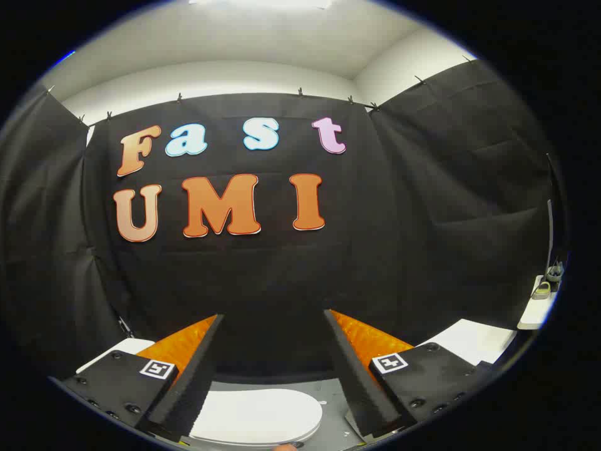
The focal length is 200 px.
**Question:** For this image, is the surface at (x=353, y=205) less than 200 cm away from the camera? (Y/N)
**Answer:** Y

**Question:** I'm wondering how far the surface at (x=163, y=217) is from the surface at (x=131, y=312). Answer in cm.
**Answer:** The actual distance between the surface at (x=131, y=312) and the surface at (x=163, y=217) is close to 74.5 cm.

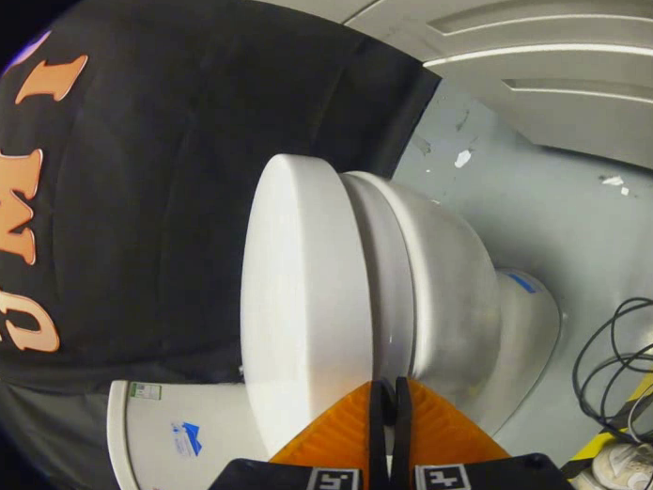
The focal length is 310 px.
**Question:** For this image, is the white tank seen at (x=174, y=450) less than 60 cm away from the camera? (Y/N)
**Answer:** Y

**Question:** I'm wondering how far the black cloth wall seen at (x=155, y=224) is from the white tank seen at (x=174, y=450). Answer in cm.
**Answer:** The actual distance between the white tank seen at (x=174, y=450) and the black cloth wall seen at (x=155, y=224) is close to 67.2 cm.

